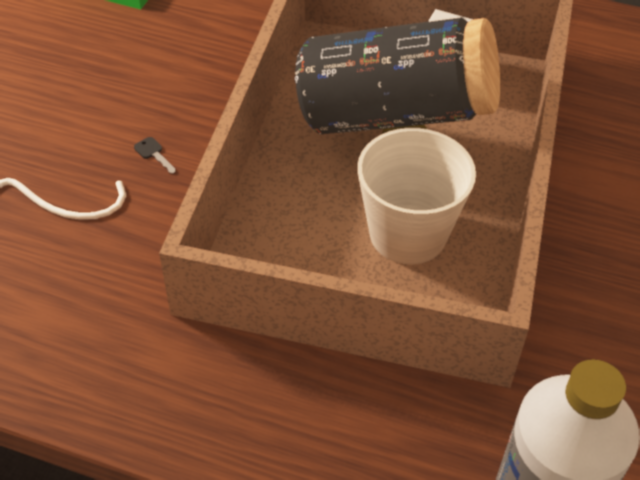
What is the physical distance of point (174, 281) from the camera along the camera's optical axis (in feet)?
2.331

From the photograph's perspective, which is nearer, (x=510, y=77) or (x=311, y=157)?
(x=311, y=157)

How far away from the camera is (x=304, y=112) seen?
0.794m

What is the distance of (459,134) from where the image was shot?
0.871 metres

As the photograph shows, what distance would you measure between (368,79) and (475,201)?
143 mm

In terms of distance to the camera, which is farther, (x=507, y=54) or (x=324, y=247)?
(x=507, y=54)

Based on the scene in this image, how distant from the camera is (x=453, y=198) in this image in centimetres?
77.3

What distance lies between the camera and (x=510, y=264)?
778mm

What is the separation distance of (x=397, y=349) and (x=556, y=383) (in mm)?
163

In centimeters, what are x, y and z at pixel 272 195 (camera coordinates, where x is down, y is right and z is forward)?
(-3.7, -4.0, 82.2)

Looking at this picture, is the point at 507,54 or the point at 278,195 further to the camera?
the point at 507,54

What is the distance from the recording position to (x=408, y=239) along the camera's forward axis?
743mm

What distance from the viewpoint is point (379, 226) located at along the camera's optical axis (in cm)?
74.6

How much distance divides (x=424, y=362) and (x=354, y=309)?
0.072 m

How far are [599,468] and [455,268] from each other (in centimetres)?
25.8

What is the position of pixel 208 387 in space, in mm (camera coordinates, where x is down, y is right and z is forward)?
(107, -81, 706)

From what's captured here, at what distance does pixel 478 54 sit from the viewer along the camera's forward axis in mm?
736

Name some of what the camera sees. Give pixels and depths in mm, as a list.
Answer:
- key [153,151]: 853 mm
- jar [399,76]: 755 mm
